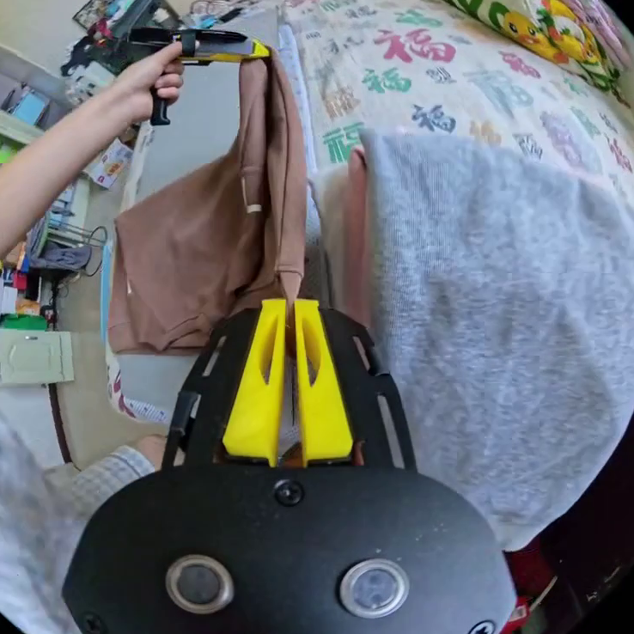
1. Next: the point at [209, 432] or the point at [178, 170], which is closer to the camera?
the point at [209, 432]
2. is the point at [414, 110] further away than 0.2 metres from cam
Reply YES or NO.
YES
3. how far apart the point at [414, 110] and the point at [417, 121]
0.028 metres
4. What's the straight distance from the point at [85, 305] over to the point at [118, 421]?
0.855 metres
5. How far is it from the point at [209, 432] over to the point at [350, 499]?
0.042 metres
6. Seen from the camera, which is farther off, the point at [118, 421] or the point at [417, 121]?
the point at [118, 421]
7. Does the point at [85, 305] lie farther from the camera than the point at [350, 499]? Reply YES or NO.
YES
